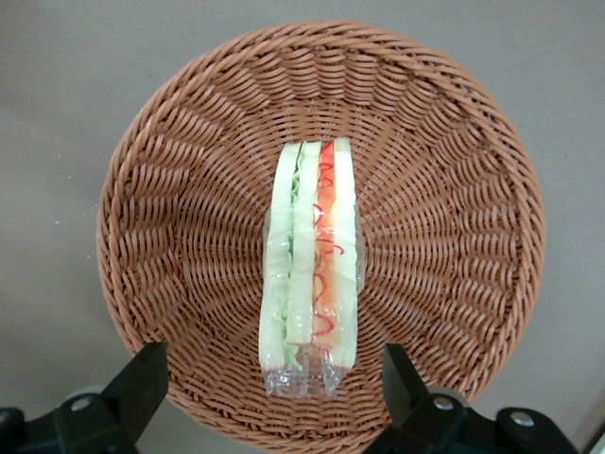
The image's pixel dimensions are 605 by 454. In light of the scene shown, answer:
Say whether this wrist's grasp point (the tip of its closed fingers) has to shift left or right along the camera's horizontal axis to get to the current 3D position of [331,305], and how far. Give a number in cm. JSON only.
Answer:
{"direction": "right", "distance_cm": 2.5}

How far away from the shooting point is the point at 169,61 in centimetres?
27.1

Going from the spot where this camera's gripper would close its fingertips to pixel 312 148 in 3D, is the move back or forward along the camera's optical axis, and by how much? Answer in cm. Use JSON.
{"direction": "forward", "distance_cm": 7.1}

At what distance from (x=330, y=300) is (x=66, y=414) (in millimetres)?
113

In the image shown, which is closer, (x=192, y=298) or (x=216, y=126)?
(x=216, y=126)

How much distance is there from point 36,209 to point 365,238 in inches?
10.32

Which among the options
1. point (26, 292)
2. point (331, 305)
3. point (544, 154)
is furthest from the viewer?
point (26, 292)

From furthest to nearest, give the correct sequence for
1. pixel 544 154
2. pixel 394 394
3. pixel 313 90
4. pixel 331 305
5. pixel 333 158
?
pixel 544 154 > pixel 313 90 > pixel 333 158 > pixel 331 305 > pixel 394 394

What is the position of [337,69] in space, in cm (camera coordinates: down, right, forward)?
(-10.4, 2.0, 23.4)

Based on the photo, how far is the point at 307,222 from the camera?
20.3 centimetres

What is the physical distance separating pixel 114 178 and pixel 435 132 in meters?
0.215

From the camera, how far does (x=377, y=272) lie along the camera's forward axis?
0.906ft

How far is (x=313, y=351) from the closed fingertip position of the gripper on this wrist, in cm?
1.8

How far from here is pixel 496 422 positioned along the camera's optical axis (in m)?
0.098

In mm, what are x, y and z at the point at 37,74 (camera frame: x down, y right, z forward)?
(-119, -201, 274)

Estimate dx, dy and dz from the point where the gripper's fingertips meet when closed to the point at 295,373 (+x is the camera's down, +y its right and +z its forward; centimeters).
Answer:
(1.3, 0.8, 0.6)

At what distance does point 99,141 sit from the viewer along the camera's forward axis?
0.926 ft

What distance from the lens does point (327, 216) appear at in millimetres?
205

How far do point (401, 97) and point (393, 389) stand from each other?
0.186m

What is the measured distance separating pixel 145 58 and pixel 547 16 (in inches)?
11.57

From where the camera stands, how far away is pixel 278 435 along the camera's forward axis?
26.9cm

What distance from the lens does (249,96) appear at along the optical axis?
0.249 metres

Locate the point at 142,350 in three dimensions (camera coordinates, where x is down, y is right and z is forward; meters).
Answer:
(0.045, -0.061, 0.137)

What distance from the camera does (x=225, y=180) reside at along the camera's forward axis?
0.893ft

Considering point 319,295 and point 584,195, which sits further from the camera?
point 584,195

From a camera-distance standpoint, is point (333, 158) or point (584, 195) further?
point (584, 195)

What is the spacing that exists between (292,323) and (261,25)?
21.7cm
